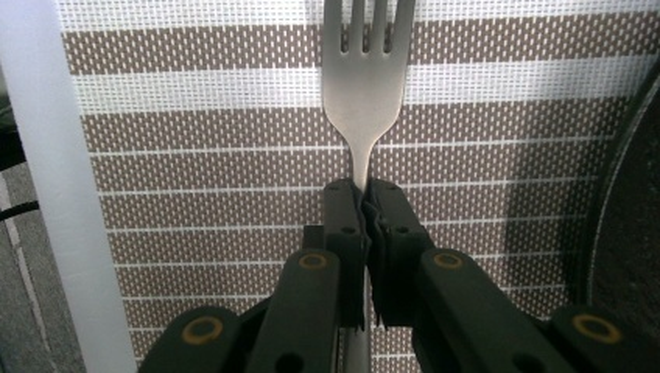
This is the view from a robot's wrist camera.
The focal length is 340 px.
**Question:** Need depth of the point at column 537, row 120 from the camera. Answer in cm. No need to be exact. Number only.
**Answer:** 10

**Question:** From the camera, how far is the point at column 453, row 233? Answer in cm. No need to be exact. Number only.
**Answer:** 11

**Question:** Camera-to-point at column 324, row 80 range? Answer in cm. No need to be exact. Number only.
**Answer:** 10

**Question:** is the point at column 374, row 331 further away than 20 centimetres from cam
**Answer:** No.

**Question:** how far is the point at column 637, row 252 from the point at column 324, row 80 in real life
Answer in cm. No need to be exact. Number only.
**Answer:** 10

**Question:** What's the distance to the point at column 559, row 20 from the camera position? Answer in cm. No need to be exact. Number only.
**Answer:** 9

**Question:** The point at column 52, row 73 is how far from the camera? Answer in cm. No need to be exact. Number only.
**Answer:** 10

